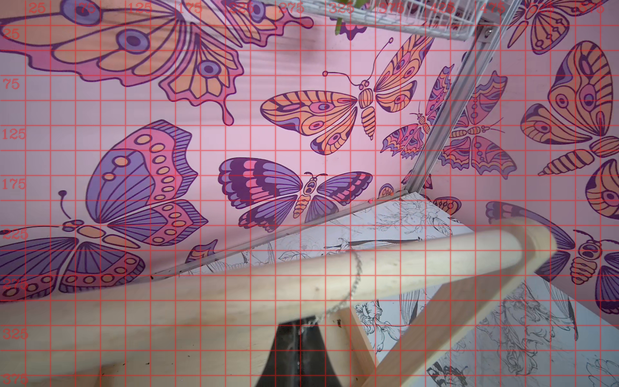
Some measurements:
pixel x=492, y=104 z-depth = 19.3 inches
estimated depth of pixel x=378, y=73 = 15.3 inches
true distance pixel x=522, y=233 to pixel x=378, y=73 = 14.1 inches
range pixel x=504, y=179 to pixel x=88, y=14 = 28.9 inches
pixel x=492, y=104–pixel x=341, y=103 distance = 15.1 inches
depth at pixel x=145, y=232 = 11.9 inches
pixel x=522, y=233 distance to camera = 4.0 inches
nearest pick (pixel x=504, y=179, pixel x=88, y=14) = Pixel x=88, y=14
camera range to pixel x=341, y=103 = 14.9 inches
